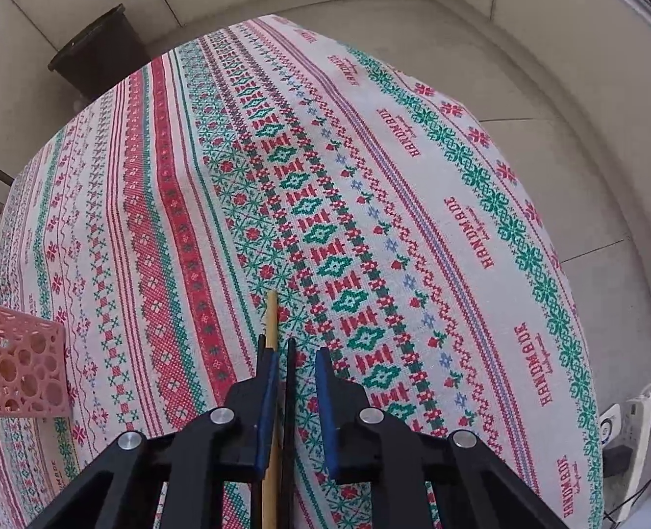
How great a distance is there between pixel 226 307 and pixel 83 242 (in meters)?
0.132

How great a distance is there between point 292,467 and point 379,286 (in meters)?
0.091

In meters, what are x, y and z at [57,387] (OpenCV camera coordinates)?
(-0.175, 0.078, 0.127)

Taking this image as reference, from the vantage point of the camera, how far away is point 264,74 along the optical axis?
19.1 centimetres

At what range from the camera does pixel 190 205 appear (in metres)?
0.158

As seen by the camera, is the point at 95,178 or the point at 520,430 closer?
the point at 520,430

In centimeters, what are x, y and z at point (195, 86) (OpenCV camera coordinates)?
(-10.2, -15.0, 20.1)

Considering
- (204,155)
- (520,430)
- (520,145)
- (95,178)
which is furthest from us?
(520,145)

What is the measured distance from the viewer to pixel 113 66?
501mm

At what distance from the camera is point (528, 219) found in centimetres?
13.6

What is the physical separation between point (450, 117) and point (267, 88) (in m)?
0.123

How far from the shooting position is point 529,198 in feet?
0.479

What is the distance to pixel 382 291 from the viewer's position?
133mm

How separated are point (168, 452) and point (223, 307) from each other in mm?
84

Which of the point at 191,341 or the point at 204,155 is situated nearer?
the point at 191,341

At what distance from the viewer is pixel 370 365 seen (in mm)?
123

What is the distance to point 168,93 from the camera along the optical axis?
205 millimetres

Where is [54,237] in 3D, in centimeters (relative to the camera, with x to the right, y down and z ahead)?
(-21.8, -2.7, 17.1)

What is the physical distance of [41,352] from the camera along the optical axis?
12.4 cm

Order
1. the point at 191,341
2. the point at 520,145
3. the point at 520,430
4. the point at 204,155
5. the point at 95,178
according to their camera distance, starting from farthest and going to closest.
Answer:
the point at 520,145, the point at 95,178, the point at 204,155, the point at 191,341, the point at 520,430

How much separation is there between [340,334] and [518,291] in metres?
0.089

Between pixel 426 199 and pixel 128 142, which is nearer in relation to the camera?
pixel 426 199

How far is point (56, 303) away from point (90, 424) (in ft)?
0.325
